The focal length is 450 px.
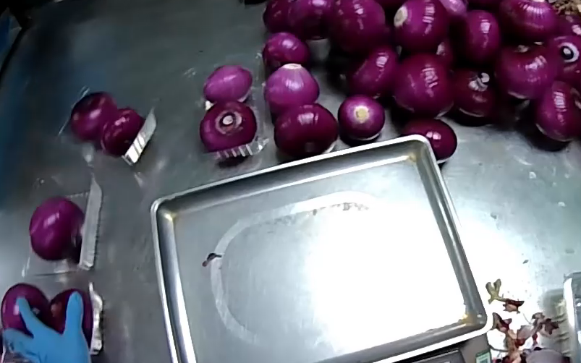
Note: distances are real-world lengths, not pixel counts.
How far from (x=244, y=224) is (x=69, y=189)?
0.397 m

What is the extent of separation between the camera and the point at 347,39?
0.604 meters

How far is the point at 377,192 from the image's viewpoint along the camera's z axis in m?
0.502

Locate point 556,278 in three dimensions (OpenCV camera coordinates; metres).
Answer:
(0.366, 0.130, 0.529)

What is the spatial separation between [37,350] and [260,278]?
1.053 feet

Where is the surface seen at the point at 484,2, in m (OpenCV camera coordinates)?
(0.282, -0.290, 0.611)

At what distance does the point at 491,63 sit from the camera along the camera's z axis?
601mm

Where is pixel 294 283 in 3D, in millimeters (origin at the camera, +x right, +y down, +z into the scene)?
(3, 107, 465)

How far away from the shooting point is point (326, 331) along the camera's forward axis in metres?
0.433

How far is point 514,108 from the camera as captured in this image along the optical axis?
663mm

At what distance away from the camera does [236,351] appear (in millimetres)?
442

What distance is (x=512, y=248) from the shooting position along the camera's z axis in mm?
562

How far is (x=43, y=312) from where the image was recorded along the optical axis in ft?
1.673

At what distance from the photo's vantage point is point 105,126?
2.155ft
